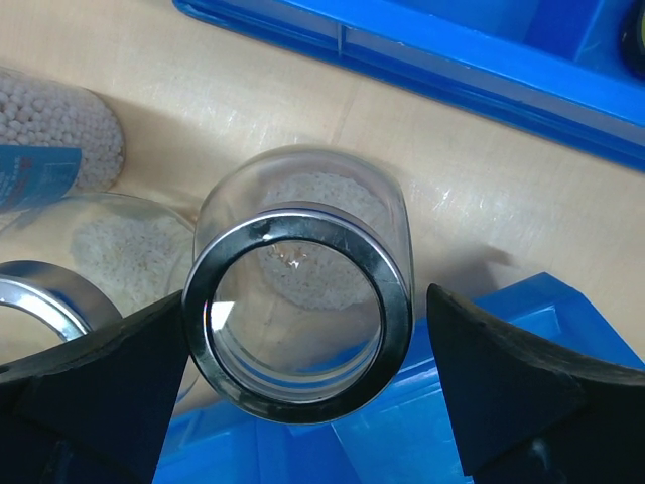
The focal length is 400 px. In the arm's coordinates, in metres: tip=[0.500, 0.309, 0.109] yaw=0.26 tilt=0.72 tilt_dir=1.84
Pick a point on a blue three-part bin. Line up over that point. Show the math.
Blue three-part bin: pixel (397, 441)
Going straight down, the gripper lands at: (317, 260)
Gap right in the image ≈ 0.046 m
Gap up in the image ≈ -0.114 m
Image right, in the arm's axes = (cos(yaw), sin(yaw)) = (cos(0.26), sin(0.26)) = (0.966, 0.257)
Image up, in the arm's axes = (-sin(yaw), cos(yaw)) = (-0.257, 0.966)
Move = gap right × image right + gap up × image up = 0.046 × (0.966, 0.257) + (-0.114) × (-0.257, 0.966) = (0.074, -0.098) m
New position = tip + move = (0.500, 0.309) + (0.074, -0.098) = (0.574, 0.211) m
Length of the move = √(0.074² + (-0.098)²) = 0.123 m
Lined up before moving (within 0.02 m)? 0.123 ≥ 0.02, so no
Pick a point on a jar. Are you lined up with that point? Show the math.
Jar: pixel (61, 136)
Going straight down, the gripper lands at: (317, 260)
Gap right in the image ≈ -0.101 m
Gap up in the image ≈ 0.062 m
Image right, in the arm's axes = (cos(yaw), sin(yaw)) = (cos(0.26), sin(0.26)) = (0.966, 0.257)
Image up, in the arm's axes = (-sin(yaw), cos(yaw)) = (-0.257, 0.966)
Move = gap right × image right + gap up × image up = -0.101 × (0.966, 0.257) + 0.062 × (-0.257, 0.966) = (-0.114, 0.034) m
New position = tip + move = (0.500, 0.309) + (-0.114, 0.034) = (0.386, 0.343) m
Length of the move = √((-0.114)² + 0.034²) = 0.119 m
Lined up (within 0.02 m)? 0.119 ≥ 0.02, so no
